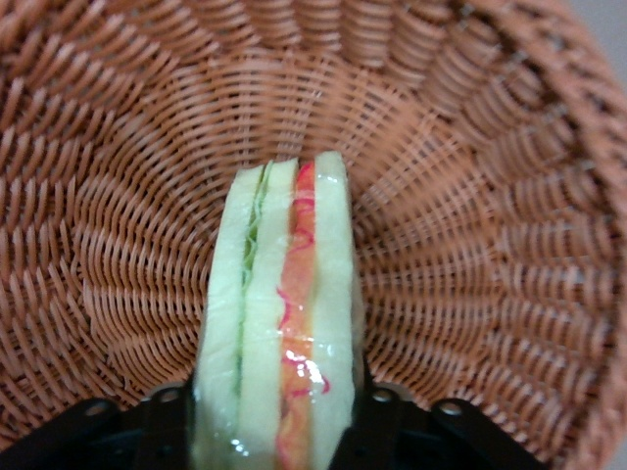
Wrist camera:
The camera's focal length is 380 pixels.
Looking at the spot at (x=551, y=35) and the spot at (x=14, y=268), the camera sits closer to the spot at (x=551, y=35).
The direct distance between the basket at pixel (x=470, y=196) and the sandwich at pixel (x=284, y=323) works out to 10.8 centimeters.
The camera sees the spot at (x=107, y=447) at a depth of 10.1 centimeters.
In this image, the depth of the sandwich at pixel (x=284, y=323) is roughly 11.1 centimeters.
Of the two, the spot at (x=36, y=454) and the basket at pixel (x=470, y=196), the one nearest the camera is the spot at (x=36, y=454).
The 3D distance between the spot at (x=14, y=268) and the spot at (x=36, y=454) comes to 12.8 centimeters.
